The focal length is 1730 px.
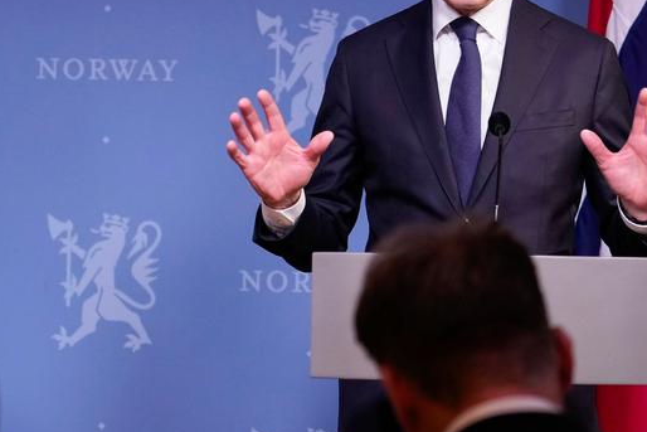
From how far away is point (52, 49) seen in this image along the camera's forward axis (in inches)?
198

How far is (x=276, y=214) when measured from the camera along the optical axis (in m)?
3.42

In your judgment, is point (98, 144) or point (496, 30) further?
point (98, 144)

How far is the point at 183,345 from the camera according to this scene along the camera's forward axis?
5042mm

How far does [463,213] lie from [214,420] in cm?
184

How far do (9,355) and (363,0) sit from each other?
147cm

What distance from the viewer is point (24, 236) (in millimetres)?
5005

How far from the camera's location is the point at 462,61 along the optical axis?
11.8 ft

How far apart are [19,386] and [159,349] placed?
1.39ft

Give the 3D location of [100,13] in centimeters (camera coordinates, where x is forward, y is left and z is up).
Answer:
(504, 66, 60)

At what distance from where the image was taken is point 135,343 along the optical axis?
16.5 ft

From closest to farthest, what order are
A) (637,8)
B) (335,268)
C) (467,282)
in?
(467,282) → (335,268) → (637,8)

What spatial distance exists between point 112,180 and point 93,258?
234 millimetres

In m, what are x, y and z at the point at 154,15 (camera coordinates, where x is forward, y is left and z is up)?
(5.05, 0.50, 0.59)

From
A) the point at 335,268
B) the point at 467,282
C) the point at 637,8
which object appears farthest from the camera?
the point at 637,8

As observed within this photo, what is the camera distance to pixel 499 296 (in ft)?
6.01

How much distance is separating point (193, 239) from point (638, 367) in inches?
89.2

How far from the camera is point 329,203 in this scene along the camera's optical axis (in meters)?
3.63

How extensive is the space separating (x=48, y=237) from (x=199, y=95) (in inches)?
23.9

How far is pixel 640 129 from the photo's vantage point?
3372mm

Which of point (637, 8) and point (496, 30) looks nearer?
point (496, 30)

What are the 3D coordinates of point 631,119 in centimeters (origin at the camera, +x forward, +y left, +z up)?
(376, -65, 21)

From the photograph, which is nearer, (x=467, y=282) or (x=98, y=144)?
(x=467, y=282)
